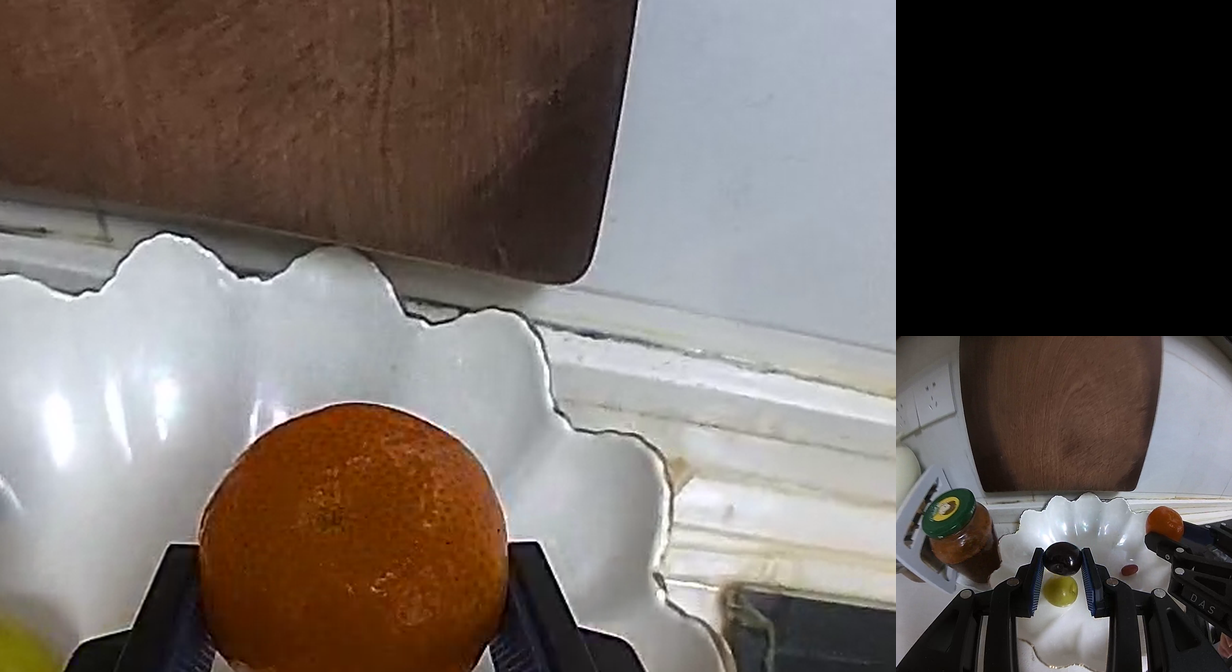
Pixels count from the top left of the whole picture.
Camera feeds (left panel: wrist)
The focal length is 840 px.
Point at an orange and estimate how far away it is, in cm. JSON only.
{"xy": [355, 561], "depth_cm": 9.9}
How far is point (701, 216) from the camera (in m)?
0.237
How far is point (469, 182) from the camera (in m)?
0.212
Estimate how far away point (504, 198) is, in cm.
21.2
